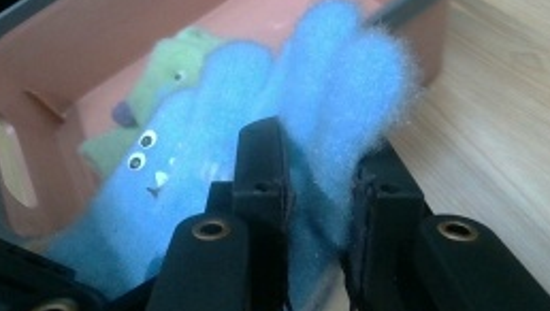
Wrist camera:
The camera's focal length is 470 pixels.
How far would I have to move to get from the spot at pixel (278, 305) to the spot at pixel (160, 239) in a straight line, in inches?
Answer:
1.4 inches
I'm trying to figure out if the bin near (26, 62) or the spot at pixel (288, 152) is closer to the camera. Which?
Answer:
The spot at pixel (288, 152)
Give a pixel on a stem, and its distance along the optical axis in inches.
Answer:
Not in frame
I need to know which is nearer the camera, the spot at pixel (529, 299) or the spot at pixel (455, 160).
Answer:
The spot at pixel (529, 299)
